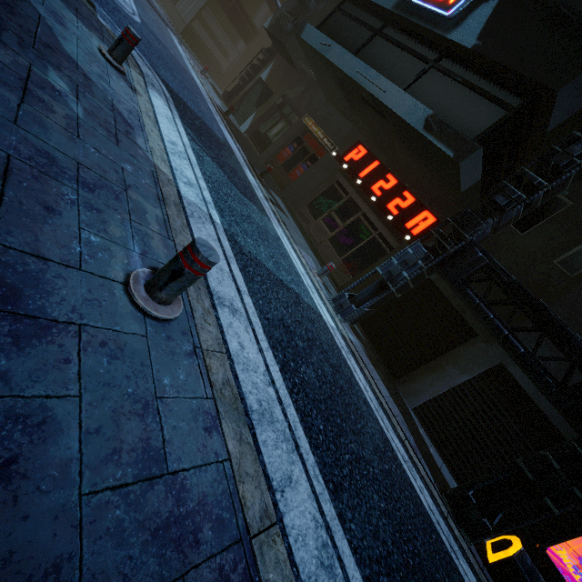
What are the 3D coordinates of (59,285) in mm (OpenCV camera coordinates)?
(-1313, -28, 1651)

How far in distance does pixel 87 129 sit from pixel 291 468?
3715mm

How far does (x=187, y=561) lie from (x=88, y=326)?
1286 mm

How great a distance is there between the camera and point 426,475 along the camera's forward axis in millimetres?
5359

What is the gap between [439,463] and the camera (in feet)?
22.2

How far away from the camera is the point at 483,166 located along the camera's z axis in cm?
729

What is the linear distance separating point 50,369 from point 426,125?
26.3ft

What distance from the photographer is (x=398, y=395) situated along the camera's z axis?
762 centimetres

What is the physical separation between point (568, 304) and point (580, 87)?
4501 mm

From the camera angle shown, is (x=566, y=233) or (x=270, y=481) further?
(x=566, y=233)

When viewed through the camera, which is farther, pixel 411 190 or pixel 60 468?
pixel 411 190

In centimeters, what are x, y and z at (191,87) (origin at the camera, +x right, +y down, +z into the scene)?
(-357, -729, 1044)

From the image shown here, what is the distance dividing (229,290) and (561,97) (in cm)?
744

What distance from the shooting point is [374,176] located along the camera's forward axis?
10.3 m

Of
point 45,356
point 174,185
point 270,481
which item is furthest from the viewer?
point 174,185

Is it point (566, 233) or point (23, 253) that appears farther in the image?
point (566, 233)

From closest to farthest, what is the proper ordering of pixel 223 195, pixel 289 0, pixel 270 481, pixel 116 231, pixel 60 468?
pixel 60 468, pixel 270 481, pixel 116 231, pixel 223 195, pixel 289 0

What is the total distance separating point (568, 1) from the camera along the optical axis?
6.28 meters

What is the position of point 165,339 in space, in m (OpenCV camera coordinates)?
(-0.90, 0.35, 2.07)

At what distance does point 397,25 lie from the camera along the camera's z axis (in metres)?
8.50

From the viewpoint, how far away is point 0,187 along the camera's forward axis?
172cm

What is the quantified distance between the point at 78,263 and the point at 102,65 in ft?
14.2

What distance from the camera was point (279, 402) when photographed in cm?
281
